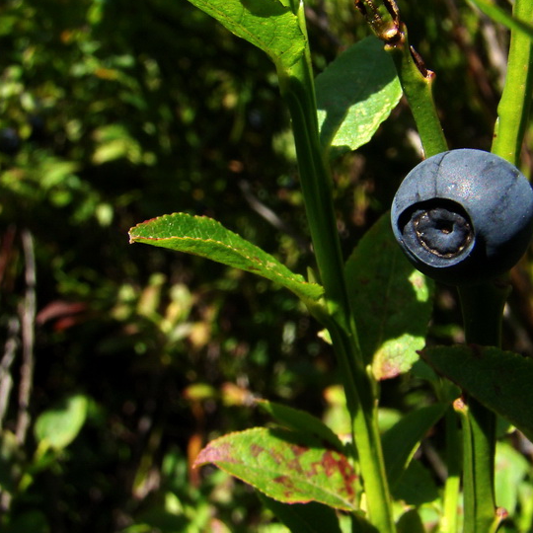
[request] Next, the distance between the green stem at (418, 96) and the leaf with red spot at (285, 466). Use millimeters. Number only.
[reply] 28
